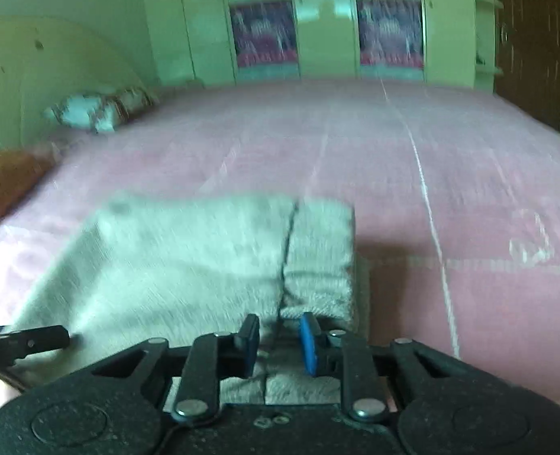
range delta the pink quilted bed near (431,170) minus the point at (82,342) ... 21.6 cm
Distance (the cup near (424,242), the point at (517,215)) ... No cup in view
the point at (398,290) camera depth ... 22.8 cm
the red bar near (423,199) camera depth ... Red bar not found
